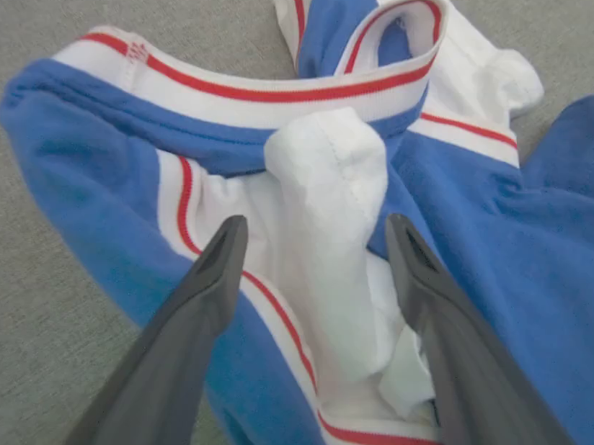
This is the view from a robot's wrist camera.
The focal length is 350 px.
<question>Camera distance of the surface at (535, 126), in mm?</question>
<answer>Approximately 184mm.</answer>
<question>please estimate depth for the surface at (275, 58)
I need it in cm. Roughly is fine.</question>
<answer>Approximately 18cm.</answer>
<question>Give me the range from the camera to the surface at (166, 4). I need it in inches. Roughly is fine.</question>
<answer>Approximately 7in.</answer>
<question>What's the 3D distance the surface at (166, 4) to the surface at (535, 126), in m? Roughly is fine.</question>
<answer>Approximately 0.21m.</answer>
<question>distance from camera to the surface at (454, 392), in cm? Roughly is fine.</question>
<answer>Approximately 7cm.</answer>
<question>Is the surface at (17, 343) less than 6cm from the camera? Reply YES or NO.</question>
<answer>NO.</answer>
